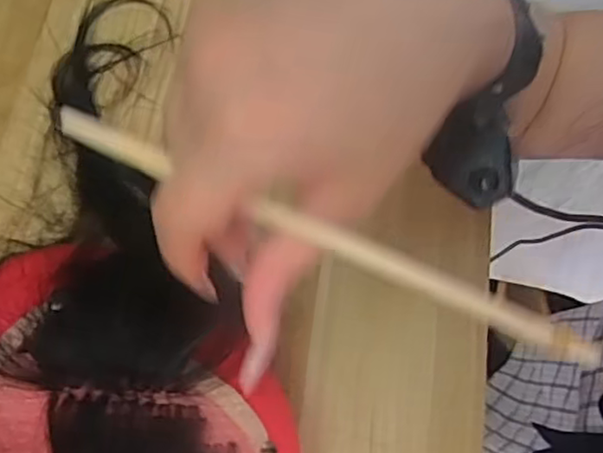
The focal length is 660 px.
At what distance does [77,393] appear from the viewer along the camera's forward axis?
243 mm

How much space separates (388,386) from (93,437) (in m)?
0.180

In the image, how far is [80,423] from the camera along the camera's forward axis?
239mm

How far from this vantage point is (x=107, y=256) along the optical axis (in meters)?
0.293

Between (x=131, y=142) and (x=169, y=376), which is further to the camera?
(x=169, y=376)

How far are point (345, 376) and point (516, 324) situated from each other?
17.6cm

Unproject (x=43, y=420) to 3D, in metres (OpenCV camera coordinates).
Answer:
(-0.097, 0.073, 0.239)

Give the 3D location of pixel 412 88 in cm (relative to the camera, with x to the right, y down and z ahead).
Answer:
(3.3, -4.1, 20.3)

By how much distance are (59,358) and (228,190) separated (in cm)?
10.9

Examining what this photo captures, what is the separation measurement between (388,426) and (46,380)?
0.634ft

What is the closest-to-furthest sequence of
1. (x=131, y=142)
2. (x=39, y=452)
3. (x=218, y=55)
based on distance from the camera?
1. (x=218, y=55)
2. (x=131, y=142)
3. (x=39, y=452)

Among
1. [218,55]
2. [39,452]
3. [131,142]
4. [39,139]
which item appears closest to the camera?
[218,55]

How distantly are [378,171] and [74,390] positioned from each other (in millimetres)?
140

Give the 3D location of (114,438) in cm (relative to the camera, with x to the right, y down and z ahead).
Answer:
(-7.0, 8.0, 24.1)

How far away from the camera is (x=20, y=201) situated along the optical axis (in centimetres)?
41.8

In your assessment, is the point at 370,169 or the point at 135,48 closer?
the point at 370,169

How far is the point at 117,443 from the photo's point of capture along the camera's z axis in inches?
9.47

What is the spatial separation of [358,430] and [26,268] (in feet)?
0.635

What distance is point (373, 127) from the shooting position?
0.201 metres

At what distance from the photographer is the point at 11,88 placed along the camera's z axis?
0.451 meters

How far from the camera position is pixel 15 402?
0.241 meters

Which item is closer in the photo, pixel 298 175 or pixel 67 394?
pixel 298 175

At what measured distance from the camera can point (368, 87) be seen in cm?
19.5
